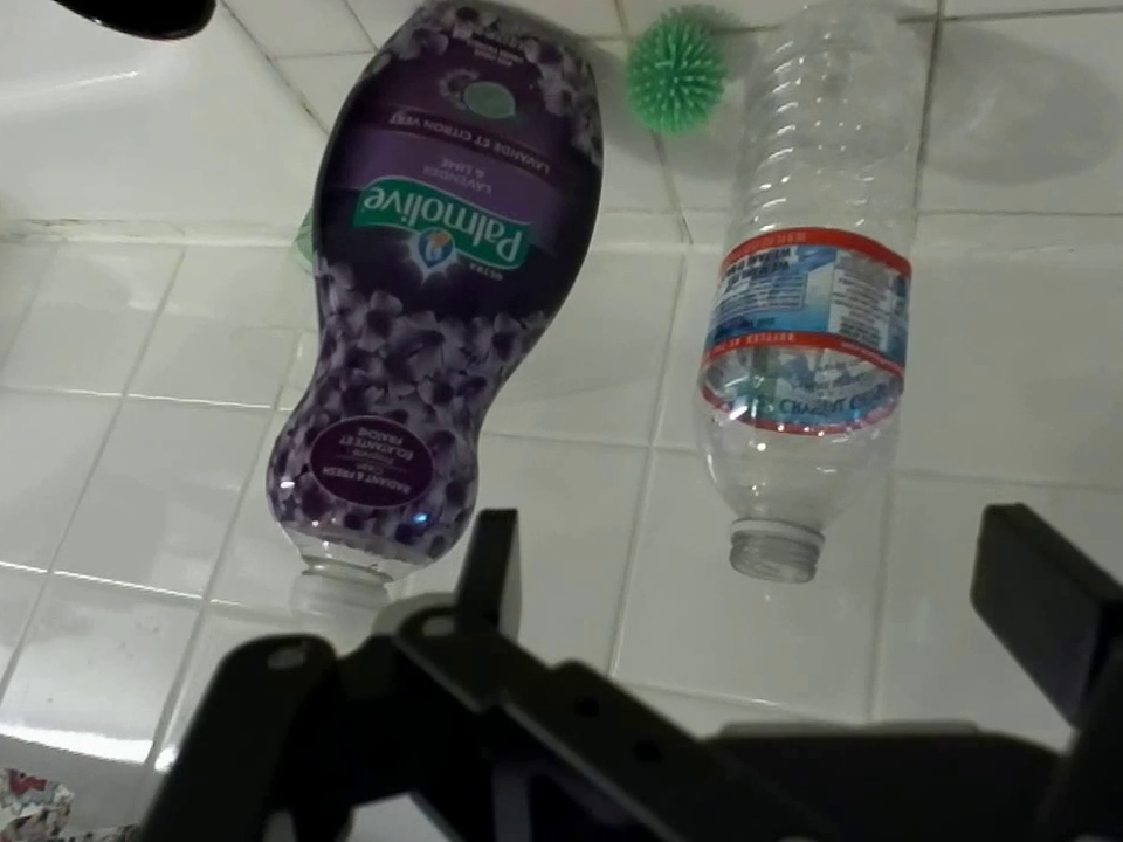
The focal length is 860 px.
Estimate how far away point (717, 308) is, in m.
0.275
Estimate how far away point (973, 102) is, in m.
0.321
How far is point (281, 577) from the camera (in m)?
0.449
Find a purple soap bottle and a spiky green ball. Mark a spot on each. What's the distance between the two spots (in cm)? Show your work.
Purple soap bottle: pixel (432, 270), depth ≈ 29.2 cm
Spiky green ball: pixel (675, 74), depth ≈ 30.8 cm
Gap in the image plane ≈ 11.2 cm
Depth gap = 30.8 − 29.2 = 1.6 cm
Distance = √(gap in the image plane² + depth gap²) = √(11.2² + 1.6²) = 11.3 cm
